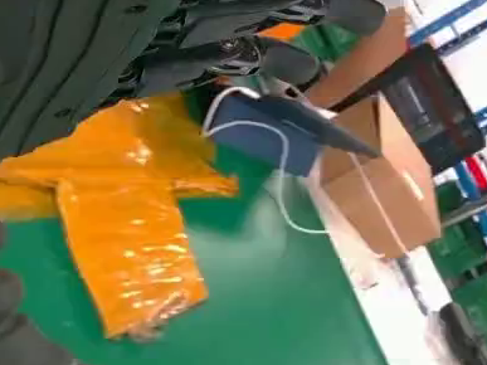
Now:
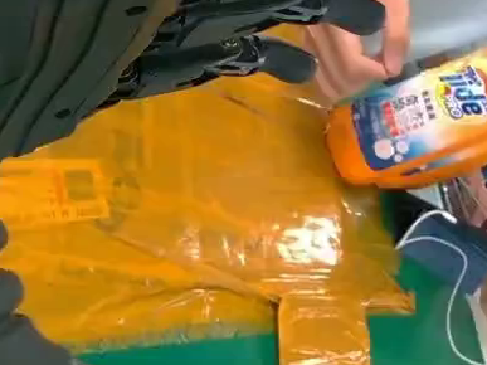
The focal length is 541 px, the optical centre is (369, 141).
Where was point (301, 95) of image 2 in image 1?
out of view
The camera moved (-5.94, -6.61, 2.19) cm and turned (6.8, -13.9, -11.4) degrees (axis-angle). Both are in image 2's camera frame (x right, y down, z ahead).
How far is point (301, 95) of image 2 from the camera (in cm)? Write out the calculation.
In image 1: out of view, so can't triangulate
Depth ≈ 48.5 cm
